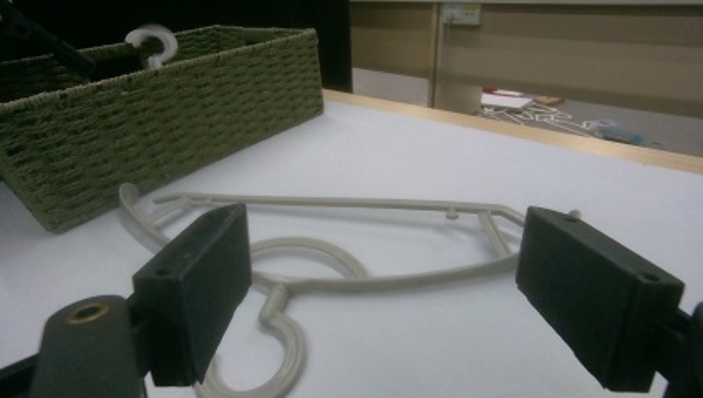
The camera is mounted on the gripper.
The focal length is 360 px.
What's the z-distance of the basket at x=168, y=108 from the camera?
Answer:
15.0in.
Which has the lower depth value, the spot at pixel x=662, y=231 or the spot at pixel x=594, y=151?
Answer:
The spot at pixel x=662, y=231.
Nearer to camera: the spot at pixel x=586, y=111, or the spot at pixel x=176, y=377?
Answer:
The spot at pixel x=176, y=377.
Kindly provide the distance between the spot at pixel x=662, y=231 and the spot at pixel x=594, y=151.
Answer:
7.2in.
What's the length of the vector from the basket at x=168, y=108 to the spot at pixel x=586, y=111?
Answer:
82.1in.
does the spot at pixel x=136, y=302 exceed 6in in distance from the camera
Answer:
Nope.
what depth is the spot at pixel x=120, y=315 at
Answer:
2.4in.
